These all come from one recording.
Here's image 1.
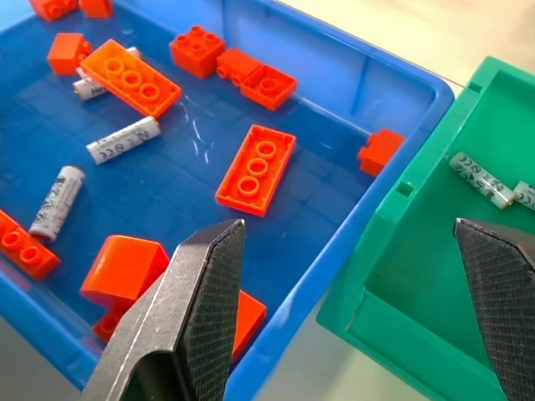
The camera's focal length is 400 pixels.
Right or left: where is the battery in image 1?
Left.
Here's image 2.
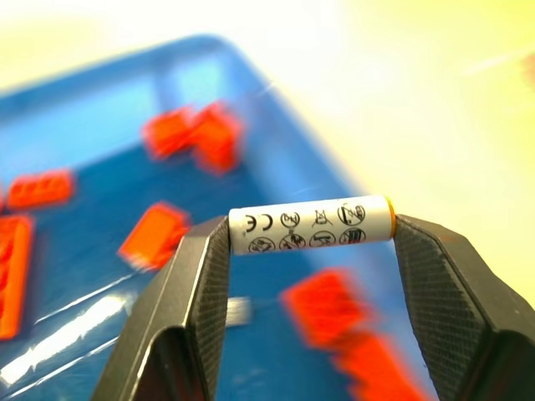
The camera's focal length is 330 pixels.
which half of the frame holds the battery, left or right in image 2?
Right.
